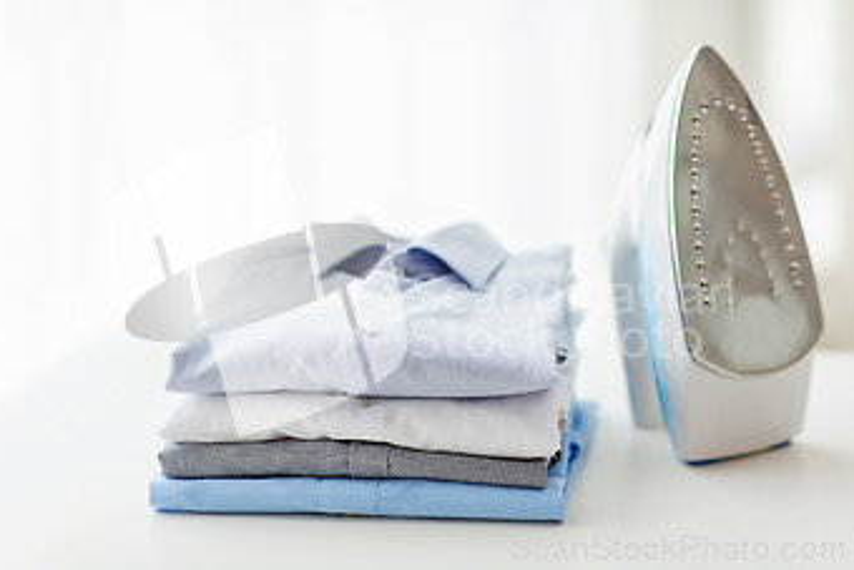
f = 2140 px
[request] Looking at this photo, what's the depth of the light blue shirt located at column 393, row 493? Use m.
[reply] 1.3 m
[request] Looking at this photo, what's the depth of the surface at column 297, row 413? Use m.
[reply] 1.3 m
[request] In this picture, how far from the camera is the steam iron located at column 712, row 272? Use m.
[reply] 1.4 m
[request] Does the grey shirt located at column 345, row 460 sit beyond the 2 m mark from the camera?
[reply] no
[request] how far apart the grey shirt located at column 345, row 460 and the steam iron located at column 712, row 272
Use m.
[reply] 0.3 m
